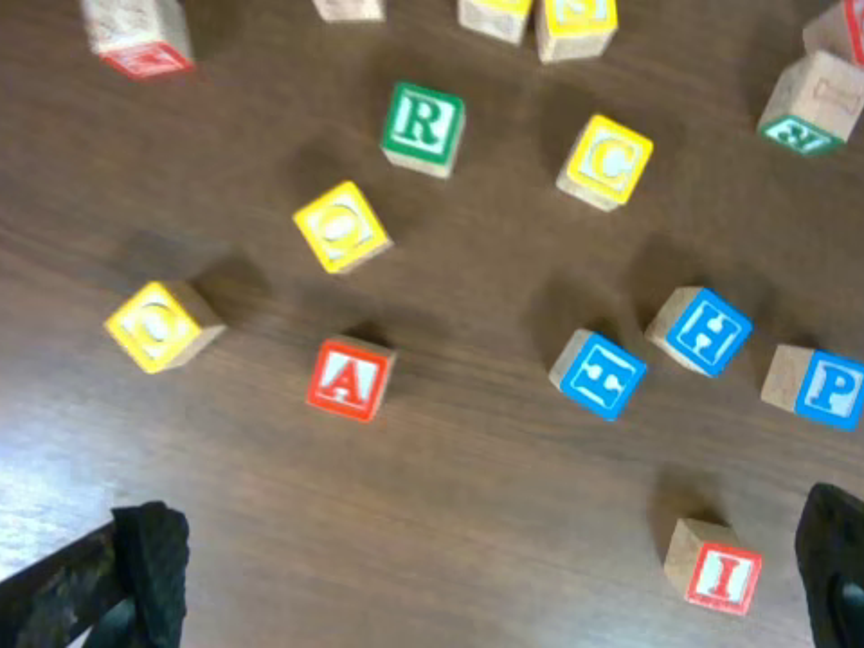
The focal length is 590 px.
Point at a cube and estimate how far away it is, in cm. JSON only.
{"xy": [819, 98], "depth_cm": 25.4}
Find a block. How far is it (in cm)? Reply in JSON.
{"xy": [162, 324], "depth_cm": 25.7}
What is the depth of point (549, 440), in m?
0.29
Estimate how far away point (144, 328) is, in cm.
25.7
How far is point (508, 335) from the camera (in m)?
0.29
